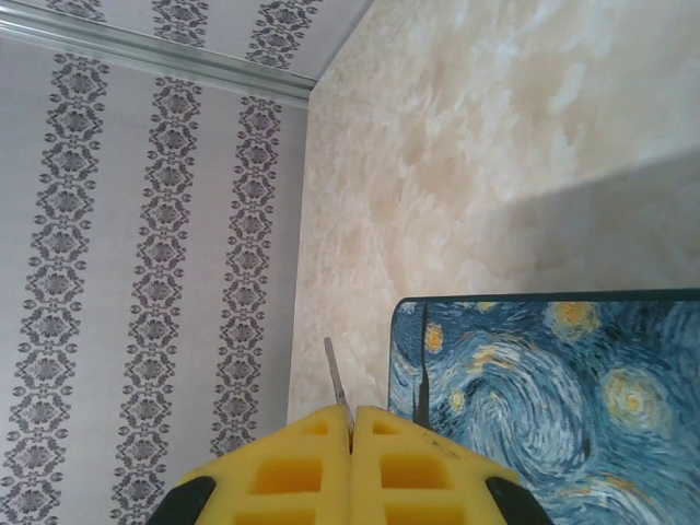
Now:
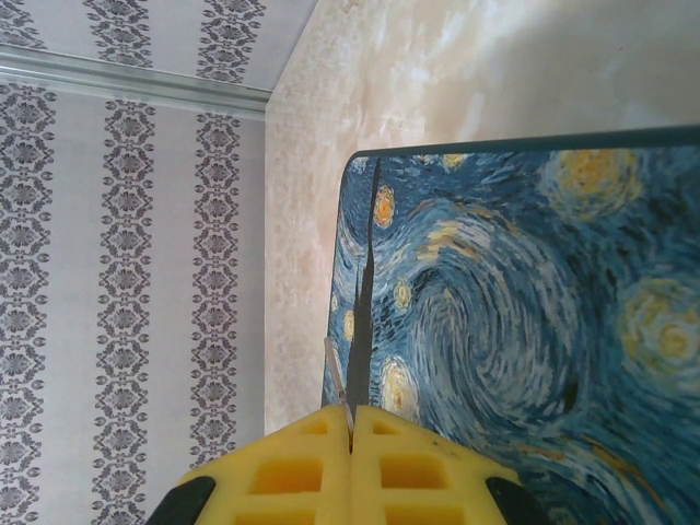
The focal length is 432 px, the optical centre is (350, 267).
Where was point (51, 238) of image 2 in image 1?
[94, 207]
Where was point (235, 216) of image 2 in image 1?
[271, 198]
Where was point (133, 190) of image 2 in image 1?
[176, 166]
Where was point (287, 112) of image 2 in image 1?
[337, 96]
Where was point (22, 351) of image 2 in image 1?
[59, 314]
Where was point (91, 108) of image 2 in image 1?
[141, 83]
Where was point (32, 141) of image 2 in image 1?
[83, 111]
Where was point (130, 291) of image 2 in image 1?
[166, 264]
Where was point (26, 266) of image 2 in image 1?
[69, 231]
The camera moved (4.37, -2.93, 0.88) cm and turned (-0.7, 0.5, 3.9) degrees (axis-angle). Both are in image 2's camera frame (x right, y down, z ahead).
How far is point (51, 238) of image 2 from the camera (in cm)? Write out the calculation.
Match in image 1: (94, 207)
Lens distortion: small
With the camera's turn undone = (94, 207) rotated by (0.7, -0.5, -3.9) degrees = (85, 219)
Shift in x = 85 - 51 = 34 px
Pixels from centre = 85 - 350 = -265 px
Depth = (focal length * move right - pixels from centre * move ahead) / shift = (432 * 4.37 - (-265) * 0.88) / 34 = (1887.84 - (-233.2)) / 34 = 2121.04 / 34 = 62.4 cm
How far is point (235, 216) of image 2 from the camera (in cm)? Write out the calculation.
Match in image 1: (271, 198)
Lens distortion: small
With the camera's turn undone = (271, 198) rotated by (0.7, -0.5, -3.9) degrees = (262, 198)
Shift in x = 262 - 235 = 27 px
Pixels from centre = 262 - 350 = -88 px
Depth = (focal length * move right - pixels from centre * move ahead) / shift = (432 * 4.37 - (-88) * 0.88) / 27 = (1887.84 - (-77.44)) / 27 = 1965.28 / 27 = 72.8 cm
